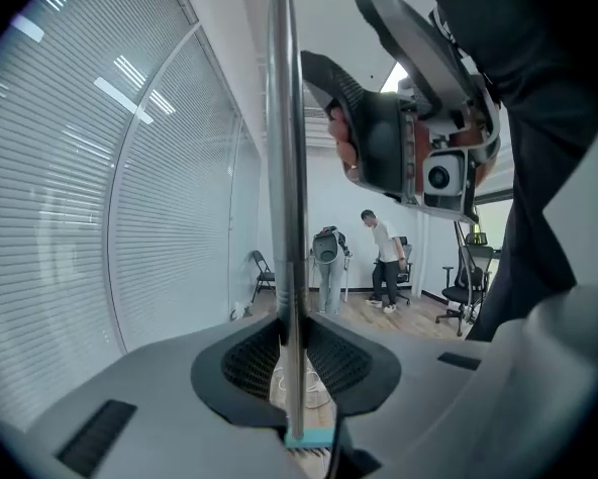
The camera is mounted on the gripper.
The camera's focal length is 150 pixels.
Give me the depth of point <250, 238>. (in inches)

82 in

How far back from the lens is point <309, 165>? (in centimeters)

284 cm

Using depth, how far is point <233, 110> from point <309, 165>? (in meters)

1.90 m

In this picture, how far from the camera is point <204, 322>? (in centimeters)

90 cm

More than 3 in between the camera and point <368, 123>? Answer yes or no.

yes

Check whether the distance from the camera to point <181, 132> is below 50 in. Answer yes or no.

yes

